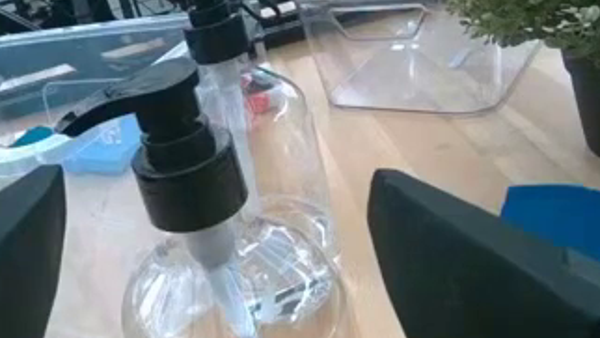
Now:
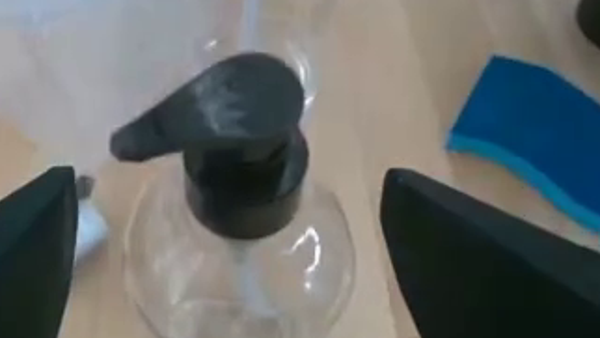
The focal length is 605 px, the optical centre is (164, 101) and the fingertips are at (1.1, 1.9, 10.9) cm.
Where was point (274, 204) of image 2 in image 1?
[215, 179]
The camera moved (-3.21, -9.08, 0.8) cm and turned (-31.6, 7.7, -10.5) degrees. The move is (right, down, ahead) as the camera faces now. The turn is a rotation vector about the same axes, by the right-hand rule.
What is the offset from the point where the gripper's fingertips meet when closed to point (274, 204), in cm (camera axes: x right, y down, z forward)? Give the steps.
Same point in image 1: (215, 179)
Lens distortion: small
With the camera's turn undone = (215, 179) rotated by (31.6, -7.7, 10.5) degrees = (149, -169)
Shift in y = -169 - 204 = -373 px
Pixels from centre = -169 - 101 = -270 px
Depth = (focal length * move down - pixels from centre * move ahead) / shift = (605 * (-9.08) - (-270) * 0.8) / (-373) = (-5493.4 - (-216)) / (-373) = -5277.4 / (-373) = 14.1 cm
Right of the camera = (x - centre x) * depth / focal length = (274 - 164) * 14.1 / 605 = 2.6 cm
Down from the camera = (y - centre y) * depth / focal length = (204 - 101) * 14.1 / 605 = 2.4 cm
Offset = (right, down, depth) - fingertips = (2.6, 2.4, 14.1) - (1.1, 1.9, 10.9) = (1.5, 0.5, 3.2) cm
Between the fingers? no
